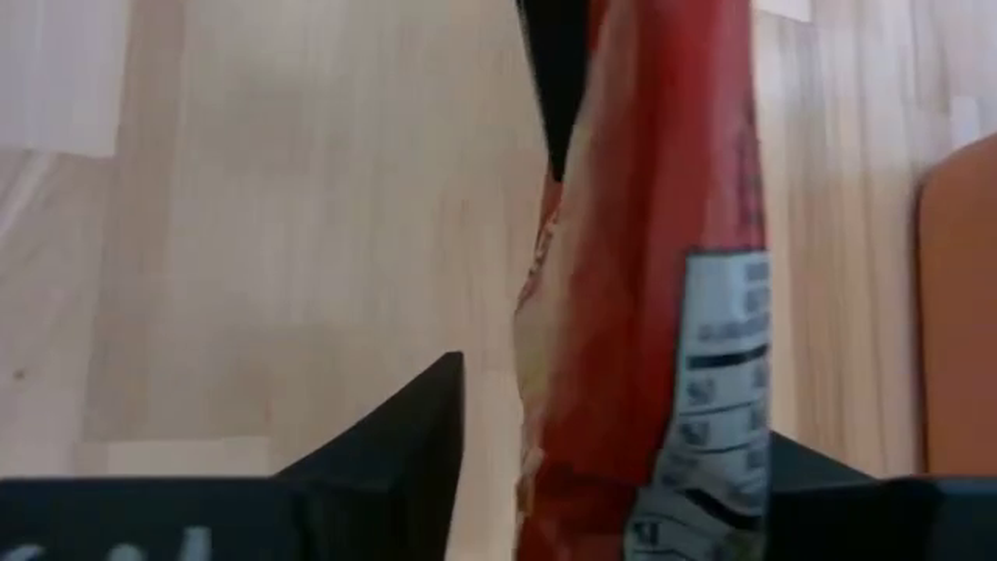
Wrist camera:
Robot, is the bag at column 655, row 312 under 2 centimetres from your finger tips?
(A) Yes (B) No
B
